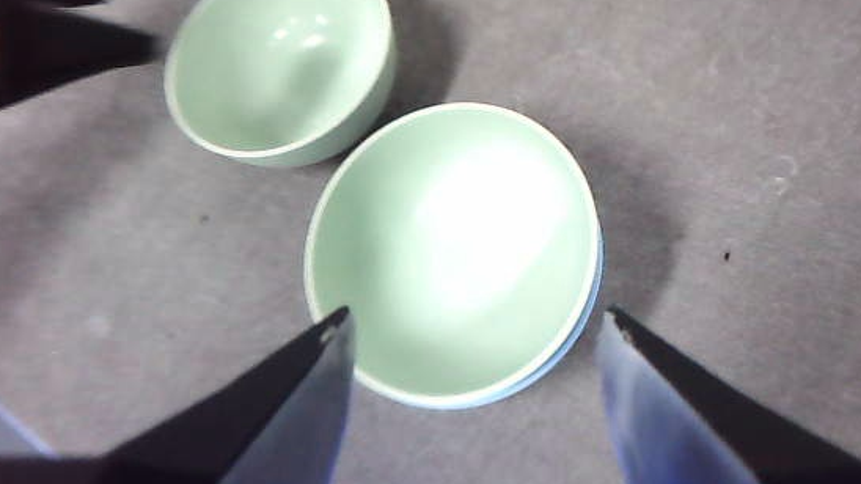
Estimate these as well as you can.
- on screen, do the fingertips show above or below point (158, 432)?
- Above
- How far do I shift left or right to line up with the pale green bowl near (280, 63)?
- Left: 129mm
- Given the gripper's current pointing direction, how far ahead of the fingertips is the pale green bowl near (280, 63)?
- Approx. 346mm
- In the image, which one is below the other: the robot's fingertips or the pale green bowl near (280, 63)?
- The robot's fingertips
